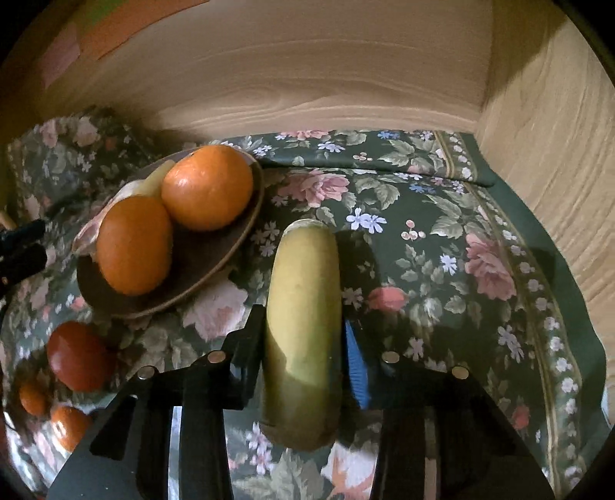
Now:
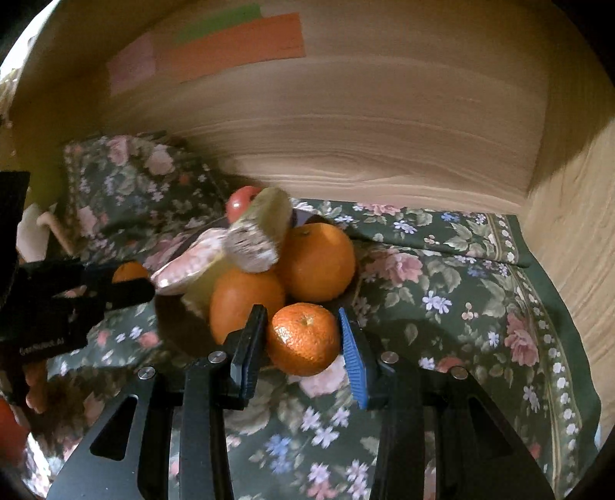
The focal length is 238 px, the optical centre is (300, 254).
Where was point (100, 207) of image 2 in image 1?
[42, 191]
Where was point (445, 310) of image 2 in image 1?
[377, 230]
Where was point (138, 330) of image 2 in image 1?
[71, 297]
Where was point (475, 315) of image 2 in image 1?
[420, 235]
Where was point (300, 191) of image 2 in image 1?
[221, 132]
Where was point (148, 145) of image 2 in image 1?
[74, 121]
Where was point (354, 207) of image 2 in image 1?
[277, 136]
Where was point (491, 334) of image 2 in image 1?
[444, 257]
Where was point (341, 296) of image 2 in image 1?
[237, 221]
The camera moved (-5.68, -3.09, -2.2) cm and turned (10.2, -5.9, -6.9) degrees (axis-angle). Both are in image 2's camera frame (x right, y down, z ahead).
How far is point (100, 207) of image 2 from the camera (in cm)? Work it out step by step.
Same point in image 1: (42, 191)
Lens distortion: too large to triangulate
Depth ≈ 25.8 cm
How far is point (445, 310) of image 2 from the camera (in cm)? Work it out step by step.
Same point in image 1: (377, 230)
Lens distortion: too large to triangulate
Depth ≈ 17.8 cm
